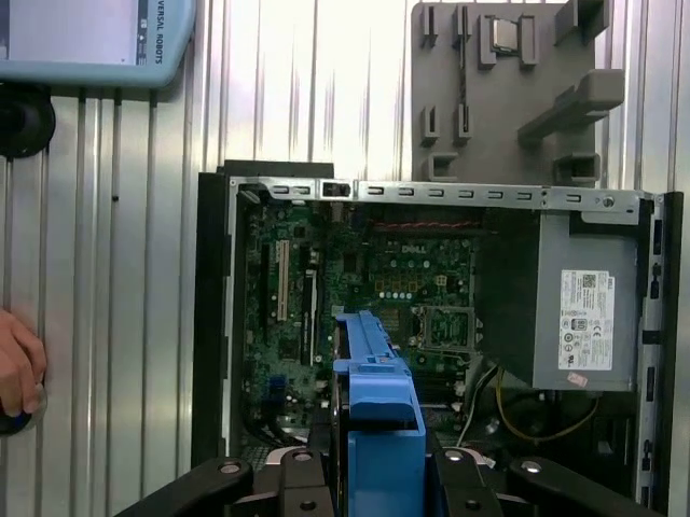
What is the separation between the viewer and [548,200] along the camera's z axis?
315mm

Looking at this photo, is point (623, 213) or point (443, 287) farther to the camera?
point (443, 287)

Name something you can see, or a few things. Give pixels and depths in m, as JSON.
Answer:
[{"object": "motherboard", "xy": [367, 292], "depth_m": 0.469}, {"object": "blue carrier", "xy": [372, 400], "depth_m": 0.119}, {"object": "white sticker", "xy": [582, 312], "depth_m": 0.330}]

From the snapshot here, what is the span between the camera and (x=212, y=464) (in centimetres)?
10.8

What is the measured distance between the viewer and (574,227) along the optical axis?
32.6 centimetres

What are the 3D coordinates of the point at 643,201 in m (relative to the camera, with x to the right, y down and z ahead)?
(0.227, -0.048, 0.319)

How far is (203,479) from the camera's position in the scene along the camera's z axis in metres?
0.101

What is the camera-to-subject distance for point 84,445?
484mm

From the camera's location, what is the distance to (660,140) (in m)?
0.488

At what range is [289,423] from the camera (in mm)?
465

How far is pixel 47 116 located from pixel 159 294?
0.773 feet

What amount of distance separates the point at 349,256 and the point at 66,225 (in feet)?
1.067

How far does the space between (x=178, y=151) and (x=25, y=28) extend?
20.0cm

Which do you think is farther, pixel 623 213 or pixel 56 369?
pixel 56 369

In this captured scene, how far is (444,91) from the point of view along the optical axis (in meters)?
0.476

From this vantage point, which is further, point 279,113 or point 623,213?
point 279,113

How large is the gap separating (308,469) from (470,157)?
43.7cm

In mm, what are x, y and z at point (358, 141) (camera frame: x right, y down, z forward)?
(17, -140, 484)
